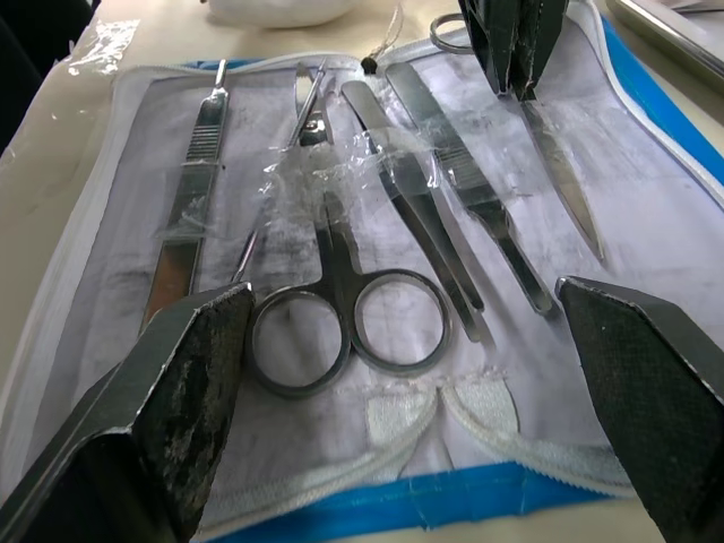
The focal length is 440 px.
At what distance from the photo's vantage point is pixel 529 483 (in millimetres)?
79

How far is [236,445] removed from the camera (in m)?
0.086

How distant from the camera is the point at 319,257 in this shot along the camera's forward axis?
0.112 metres

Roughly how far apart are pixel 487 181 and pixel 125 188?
0.337ft

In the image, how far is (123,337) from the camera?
9.8 cm

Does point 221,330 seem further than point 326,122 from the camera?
No

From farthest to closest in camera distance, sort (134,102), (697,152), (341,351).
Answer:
(134,102), (697,152), (341,351)

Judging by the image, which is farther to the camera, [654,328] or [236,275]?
[236,275]

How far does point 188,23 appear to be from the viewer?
0.207 m

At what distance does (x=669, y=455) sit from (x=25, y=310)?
0.128 metres

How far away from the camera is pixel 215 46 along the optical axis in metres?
0.186

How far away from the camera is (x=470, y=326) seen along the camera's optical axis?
9.9cm

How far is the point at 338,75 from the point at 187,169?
0.068 m

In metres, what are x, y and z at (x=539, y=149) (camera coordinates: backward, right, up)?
(-0.131, 0.053, 0.035)

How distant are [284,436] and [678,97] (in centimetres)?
16.4

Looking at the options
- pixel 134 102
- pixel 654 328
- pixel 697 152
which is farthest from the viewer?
pixel 134 102

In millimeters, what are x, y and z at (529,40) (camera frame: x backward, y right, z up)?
(-132, 51, 68)

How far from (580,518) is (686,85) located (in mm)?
152

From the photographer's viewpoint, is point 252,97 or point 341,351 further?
point 252,97

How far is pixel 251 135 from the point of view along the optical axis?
14.3 centimetres

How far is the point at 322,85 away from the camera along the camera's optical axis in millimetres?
160

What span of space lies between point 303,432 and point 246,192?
69 millimetres

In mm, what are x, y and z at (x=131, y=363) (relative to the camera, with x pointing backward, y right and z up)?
(-63, -32, -14)
